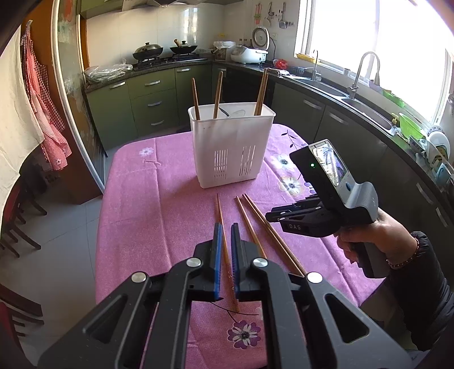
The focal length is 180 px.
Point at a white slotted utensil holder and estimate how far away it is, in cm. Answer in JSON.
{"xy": [231, 148], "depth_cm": 30.3}
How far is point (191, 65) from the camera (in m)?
1.40
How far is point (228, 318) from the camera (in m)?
0.20
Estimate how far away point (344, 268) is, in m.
0.24
